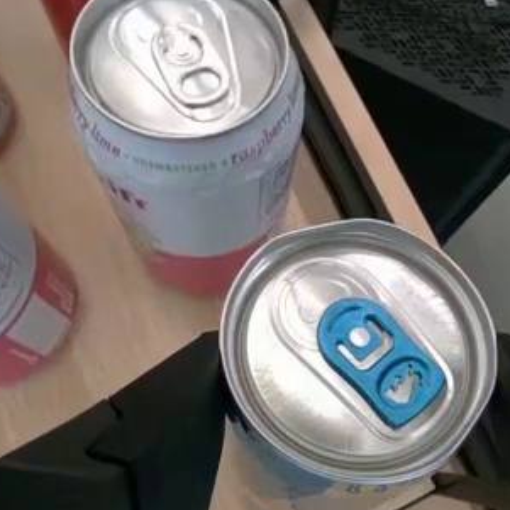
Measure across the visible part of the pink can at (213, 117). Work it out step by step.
Real size ~ 6.0 cm
Edge pixels: (92, 164), (303, 84)
Size in pixels = sqrt((303 - 92)**2 + (164 - 84)**2) = 226 px
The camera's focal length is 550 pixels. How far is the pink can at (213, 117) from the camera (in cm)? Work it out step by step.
Distance = focal length * real size / size in pixels = 550 * 6.0 / 226 = 14.6 cm
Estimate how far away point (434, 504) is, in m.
0.26
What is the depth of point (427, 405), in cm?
9.4
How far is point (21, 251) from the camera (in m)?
0.17
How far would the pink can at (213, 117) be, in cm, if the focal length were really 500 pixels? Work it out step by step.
Distance = focal length * real size / size in pixels = 500 * 6.0 / 226 = 13.3 cm
